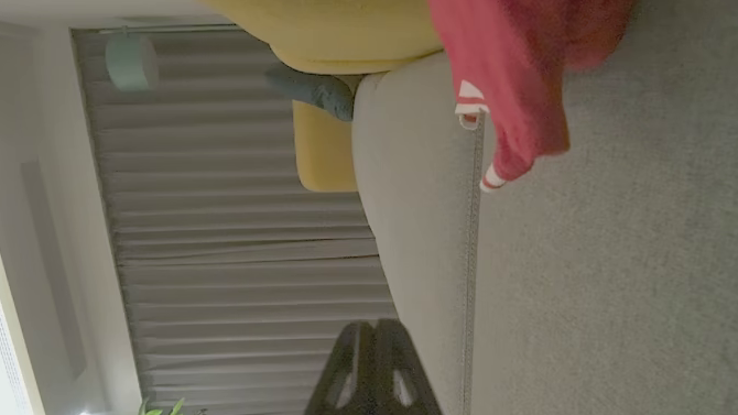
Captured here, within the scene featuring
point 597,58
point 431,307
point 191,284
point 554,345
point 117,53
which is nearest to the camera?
point 597,58

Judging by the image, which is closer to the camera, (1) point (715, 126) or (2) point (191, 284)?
(1) point (715, 126)

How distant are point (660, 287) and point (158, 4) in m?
3.043

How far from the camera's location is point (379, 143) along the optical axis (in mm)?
1393

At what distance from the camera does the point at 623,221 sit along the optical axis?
0.657 ft

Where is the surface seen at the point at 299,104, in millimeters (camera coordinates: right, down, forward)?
(-354, -514, 2876)

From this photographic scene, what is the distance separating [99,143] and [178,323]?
4.590 feet

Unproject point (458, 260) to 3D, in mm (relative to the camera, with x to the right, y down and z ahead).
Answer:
(109, 65, 658)

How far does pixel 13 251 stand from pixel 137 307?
103.5cm

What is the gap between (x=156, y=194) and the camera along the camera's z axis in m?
3.944

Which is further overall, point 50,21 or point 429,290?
point 50,21

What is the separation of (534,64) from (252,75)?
12.563 feet

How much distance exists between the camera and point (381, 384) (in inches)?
3.26

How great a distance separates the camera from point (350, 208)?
3.956 m

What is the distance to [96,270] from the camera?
12.770ft

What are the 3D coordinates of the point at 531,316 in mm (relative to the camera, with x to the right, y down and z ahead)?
(86, 58, 282)

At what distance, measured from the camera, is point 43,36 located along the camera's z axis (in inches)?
143.07

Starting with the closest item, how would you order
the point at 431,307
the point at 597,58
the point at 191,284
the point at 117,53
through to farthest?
1. the point at 597,58
2. the point at 431,307
3. the point at 117,53
4. the point at 191,284

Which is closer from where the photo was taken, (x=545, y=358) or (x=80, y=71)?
(x=545, y=358)

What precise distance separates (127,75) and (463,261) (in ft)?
10.261

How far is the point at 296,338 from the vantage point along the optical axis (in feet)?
13.652

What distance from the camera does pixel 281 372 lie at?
4.192 meters

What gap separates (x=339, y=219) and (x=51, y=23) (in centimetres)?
214.1
